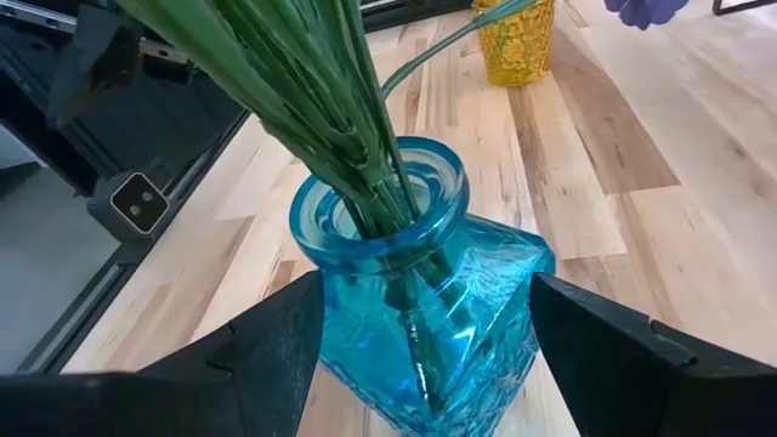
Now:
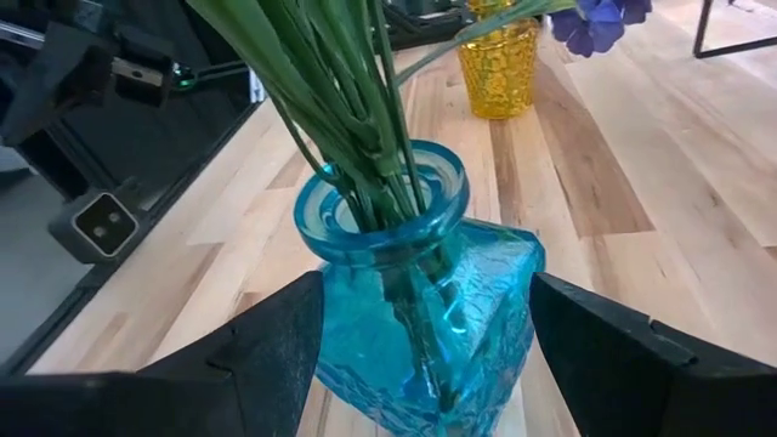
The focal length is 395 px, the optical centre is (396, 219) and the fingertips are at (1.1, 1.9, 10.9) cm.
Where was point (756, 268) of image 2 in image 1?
out of view
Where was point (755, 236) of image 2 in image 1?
out of view
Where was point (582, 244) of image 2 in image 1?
[608, 201]
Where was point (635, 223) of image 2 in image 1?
[661, 179]
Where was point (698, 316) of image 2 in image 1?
[728, 262]
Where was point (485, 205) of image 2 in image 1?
[510, 169]
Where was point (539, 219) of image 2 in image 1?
[565, 179]
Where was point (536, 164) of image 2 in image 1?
[557, 128]
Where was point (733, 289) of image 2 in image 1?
[763, 236]
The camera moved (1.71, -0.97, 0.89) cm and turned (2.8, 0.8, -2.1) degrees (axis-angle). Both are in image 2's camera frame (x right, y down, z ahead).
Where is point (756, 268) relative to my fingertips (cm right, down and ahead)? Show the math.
Match in image 1: out of view, so can't triangulate
Depth by eye ≈ 19.6 cm
Right of the camera ≈ 18.2 cm
Down from the camera ≈ 2.5 cm
Offset = (right, down, depth) - fingertips = (18.2, 2.5, 19.6) - (1.1, 1.9, 10.9) = (17.1, 0.6, 8.7) cm
Is that point where the fingertips would close? no
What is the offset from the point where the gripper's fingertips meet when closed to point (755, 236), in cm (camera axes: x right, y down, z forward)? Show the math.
Match in image 1: out of view, so can't triangulate
Depth by eye ≈ 21.1 cm
Right of the camera ≈ 19.5 cm
Down from the camera ≈ 0.9 cm
Offset = (right, down, depth) - fingertips = (19.5, 0.9, 21.1) - (1.1, 1.9, 10.9) = (18.4, -1.0, 10.2) cm
Is that point where the fingertips would close? no
